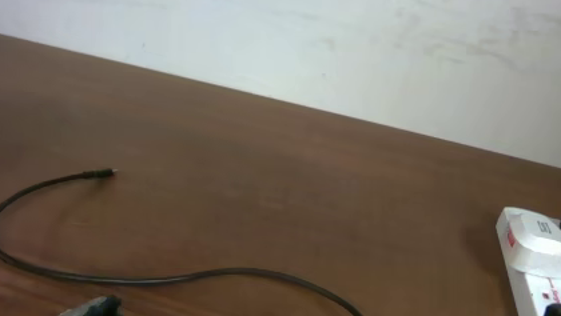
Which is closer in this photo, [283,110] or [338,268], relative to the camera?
[338,268]

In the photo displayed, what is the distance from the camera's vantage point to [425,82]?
0.574m

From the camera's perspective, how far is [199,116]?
0.557 m

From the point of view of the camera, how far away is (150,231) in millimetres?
365

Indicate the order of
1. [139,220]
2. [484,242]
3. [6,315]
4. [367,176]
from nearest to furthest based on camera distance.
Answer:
[6,315] < [139,220] < [484,242] < [367,176]

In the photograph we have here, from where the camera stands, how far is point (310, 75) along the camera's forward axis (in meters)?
0.611

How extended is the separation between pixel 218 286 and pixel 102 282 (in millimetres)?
78

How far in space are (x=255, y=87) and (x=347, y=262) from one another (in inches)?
13.84

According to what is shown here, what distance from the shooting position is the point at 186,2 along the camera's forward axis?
1.998 feet

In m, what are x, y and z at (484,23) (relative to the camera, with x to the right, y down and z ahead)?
(0.258, -0.172, 0.523)

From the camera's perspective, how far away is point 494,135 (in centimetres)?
58.2

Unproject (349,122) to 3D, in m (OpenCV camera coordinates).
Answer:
(0.099, -0.051, 0.611)

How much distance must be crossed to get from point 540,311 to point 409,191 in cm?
19.4

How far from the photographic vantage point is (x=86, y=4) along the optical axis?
648 mm

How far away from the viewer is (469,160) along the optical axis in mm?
560

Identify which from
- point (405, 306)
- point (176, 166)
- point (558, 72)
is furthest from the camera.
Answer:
point (558, 72)

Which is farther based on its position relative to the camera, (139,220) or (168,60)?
(168,60)

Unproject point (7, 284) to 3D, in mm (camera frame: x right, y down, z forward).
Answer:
(-177, 83, 304)

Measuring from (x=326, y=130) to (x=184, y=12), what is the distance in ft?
0.834

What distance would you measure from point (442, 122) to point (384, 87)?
3.85 inches

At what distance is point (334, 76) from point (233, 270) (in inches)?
13.90

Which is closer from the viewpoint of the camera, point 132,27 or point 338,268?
point 338,268

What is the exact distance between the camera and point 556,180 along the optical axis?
0.544m
